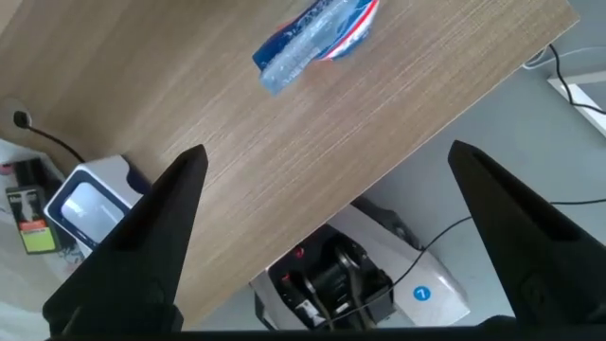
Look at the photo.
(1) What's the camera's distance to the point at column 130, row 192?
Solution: 39.3cm.
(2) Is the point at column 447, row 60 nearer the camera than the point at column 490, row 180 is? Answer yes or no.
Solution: No.
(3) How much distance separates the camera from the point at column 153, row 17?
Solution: 37.5cm.
